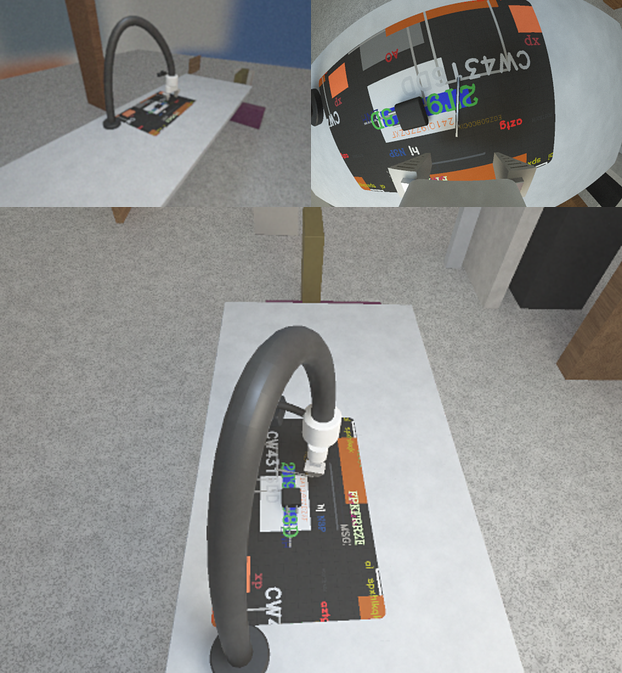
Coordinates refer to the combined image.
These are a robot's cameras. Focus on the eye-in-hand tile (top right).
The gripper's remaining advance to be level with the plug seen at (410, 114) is 4 centimetres.
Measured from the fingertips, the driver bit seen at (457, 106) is 7 centimetres away.
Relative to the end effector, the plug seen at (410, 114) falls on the left.
